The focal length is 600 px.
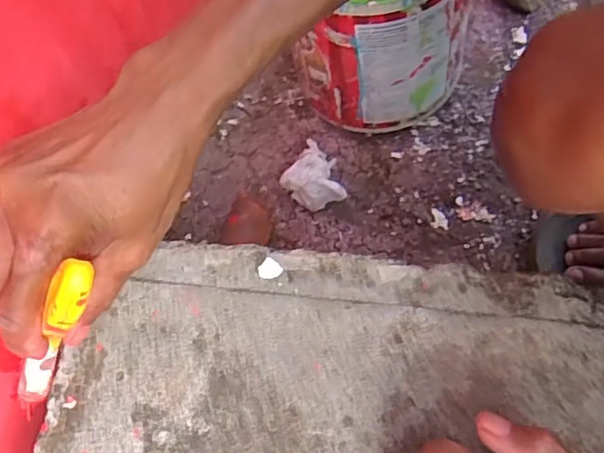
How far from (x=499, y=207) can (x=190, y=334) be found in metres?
0.398

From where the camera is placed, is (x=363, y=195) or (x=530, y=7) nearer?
(x=363, y=195)

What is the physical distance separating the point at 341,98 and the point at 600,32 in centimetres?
37.9

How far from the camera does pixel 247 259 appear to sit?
13.11 inches

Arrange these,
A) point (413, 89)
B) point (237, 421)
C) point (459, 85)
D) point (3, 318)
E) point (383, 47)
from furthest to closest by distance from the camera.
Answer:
1. point (459, 85)
2. point (413, 89)
3. point (383, 47)
4. point (237, 421)
5. point (3, 318)

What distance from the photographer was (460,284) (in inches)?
12.76

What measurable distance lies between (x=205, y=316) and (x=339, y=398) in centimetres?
8.0

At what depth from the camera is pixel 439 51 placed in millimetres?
544

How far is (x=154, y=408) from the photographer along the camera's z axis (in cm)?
29.9

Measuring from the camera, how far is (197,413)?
0.978 ft

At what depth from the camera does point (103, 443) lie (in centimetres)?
29.3

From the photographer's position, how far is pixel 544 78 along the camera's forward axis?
22.8 centimetres

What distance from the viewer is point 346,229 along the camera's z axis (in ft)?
1.971

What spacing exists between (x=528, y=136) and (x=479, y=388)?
130mm

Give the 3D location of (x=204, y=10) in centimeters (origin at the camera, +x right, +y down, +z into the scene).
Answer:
(-4.5, -10.0, 27.6)

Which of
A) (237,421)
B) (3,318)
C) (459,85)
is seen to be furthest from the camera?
(459,85)

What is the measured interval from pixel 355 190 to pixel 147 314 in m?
0.347

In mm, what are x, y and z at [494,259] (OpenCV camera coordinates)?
(185, 32, 586)

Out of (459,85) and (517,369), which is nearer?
(517,369)

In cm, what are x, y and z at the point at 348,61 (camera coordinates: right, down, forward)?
(4.1, -14.6, 53.1)

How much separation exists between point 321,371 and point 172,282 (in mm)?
93

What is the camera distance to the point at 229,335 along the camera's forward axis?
0.313 meters

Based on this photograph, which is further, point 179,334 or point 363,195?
point 363,195
